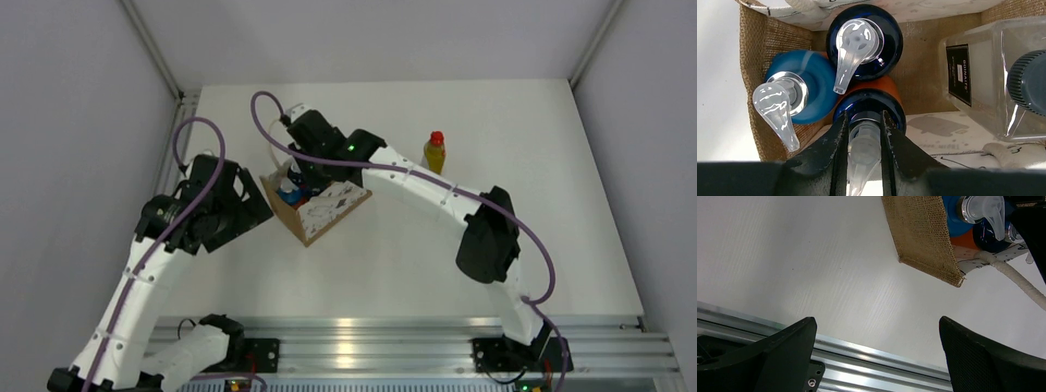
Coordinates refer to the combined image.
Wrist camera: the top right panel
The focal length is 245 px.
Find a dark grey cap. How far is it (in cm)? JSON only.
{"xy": [1040, 82], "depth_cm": 12.4}
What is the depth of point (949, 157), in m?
0.173
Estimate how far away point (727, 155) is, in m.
0.333
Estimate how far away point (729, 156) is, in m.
0.333
